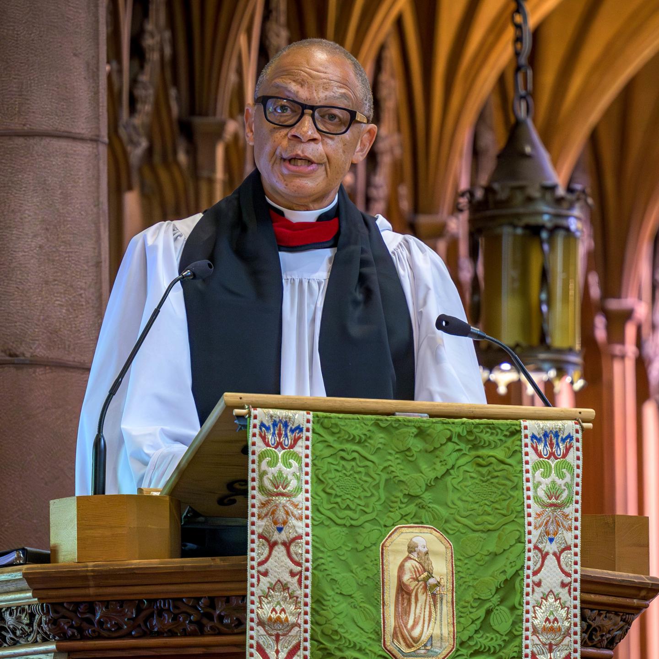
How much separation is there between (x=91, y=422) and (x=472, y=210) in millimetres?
8943

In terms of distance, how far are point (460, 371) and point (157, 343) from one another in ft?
2.78

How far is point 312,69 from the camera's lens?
19.9 ft

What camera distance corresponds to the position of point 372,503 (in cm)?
427

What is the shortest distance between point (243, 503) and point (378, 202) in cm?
2172

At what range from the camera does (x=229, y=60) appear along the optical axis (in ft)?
76.2

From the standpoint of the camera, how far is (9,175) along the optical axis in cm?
849

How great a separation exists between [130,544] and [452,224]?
22.9m

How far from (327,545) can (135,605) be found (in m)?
0.36

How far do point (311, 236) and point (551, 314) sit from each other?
7439 mm

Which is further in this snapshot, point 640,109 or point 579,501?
point 640,109

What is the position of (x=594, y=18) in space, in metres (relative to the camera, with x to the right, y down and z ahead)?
(3.05, -3.57, 27.43)

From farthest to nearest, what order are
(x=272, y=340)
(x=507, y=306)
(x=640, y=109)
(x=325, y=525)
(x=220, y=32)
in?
1. (x=640, y=109)
2. (x=220, y=32)
3. (x=507, y=306)
4. (x=272, y=340)
5. (x=325, y=525)

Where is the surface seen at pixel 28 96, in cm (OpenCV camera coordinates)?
(-108, -83, 854)

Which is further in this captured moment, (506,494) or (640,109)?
(640,109)

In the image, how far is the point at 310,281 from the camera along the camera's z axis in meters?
6.20

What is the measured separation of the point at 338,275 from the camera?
611 cm

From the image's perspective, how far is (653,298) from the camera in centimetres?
3472

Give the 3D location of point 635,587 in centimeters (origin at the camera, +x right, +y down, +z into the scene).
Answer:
(61, 51, 474)

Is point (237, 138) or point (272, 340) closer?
point (272, 340)

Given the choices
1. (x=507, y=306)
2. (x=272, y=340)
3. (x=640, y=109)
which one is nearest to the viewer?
(x=272, y=340)

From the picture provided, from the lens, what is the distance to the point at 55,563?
14.1 feet

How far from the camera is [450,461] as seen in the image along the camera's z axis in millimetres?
4358
